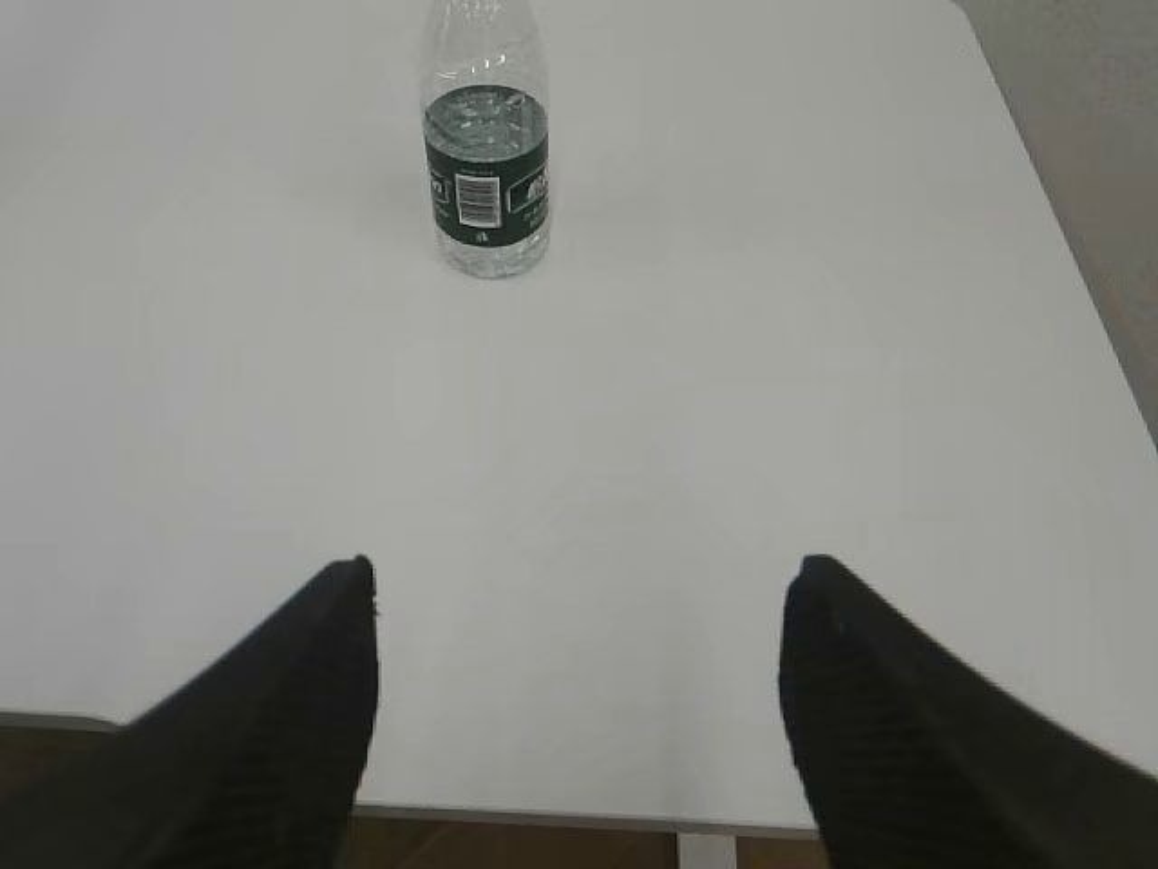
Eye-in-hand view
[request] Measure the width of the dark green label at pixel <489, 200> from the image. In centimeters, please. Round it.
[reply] 6 cm
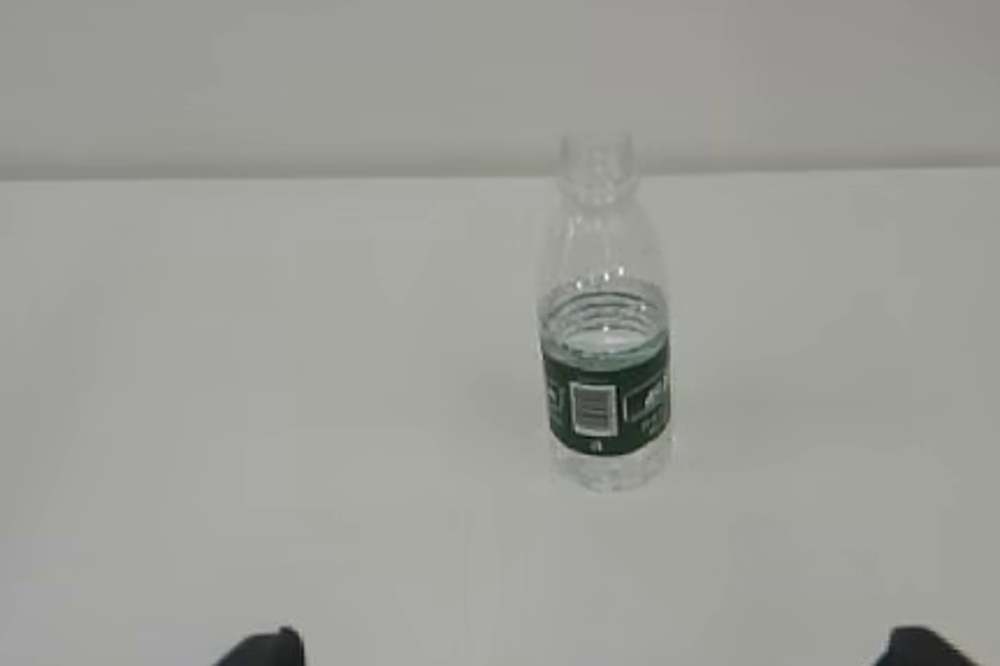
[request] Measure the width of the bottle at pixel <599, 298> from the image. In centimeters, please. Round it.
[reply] 6 cm
